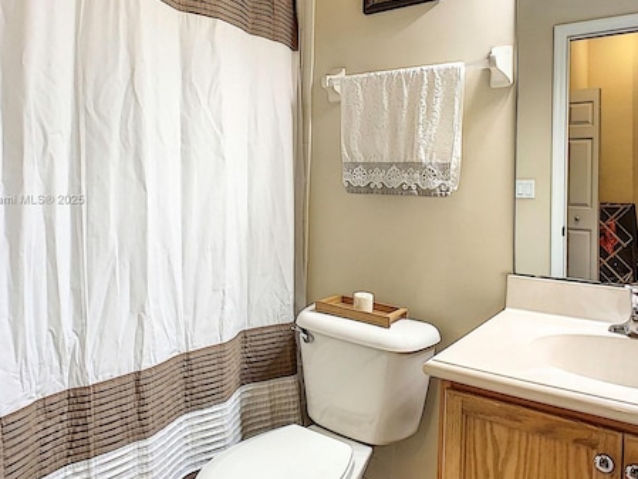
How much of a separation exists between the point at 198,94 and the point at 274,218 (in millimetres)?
527

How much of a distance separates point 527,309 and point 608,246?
29 cm

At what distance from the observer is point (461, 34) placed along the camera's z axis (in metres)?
1.57

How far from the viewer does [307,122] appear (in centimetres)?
197

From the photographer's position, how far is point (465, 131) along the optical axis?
158 centimetres

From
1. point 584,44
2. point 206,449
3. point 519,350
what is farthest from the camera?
point 206,449

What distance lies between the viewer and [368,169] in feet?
5.64

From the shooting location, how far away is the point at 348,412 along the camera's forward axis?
1648 millimetres

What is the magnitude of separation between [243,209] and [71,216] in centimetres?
58

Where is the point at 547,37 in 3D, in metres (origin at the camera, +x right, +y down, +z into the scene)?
(0.68, -0.60, 1.43)

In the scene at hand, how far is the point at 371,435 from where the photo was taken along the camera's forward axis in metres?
1.61

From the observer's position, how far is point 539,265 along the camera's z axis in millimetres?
1488

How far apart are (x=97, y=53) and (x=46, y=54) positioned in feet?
0.46

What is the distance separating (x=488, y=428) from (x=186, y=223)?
102 centimetres

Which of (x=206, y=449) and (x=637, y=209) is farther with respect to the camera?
(x=206, y=449)

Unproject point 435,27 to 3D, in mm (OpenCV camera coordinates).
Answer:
(390, -708, 1623)

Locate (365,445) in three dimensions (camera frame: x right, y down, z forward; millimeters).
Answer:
(151, 642, 1639)

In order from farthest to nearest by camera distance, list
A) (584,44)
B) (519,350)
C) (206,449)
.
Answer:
(206,449), (584,44), (519,350)

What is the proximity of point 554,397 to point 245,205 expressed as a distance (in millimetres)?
1157

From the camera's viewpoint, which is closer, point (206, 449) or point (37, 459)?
point (37, 459)

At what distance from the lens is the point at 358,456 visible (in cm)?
158

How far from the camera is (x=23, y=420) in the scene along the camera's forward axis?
1239mm

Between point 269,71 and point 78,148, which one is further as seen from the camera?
point 269,71
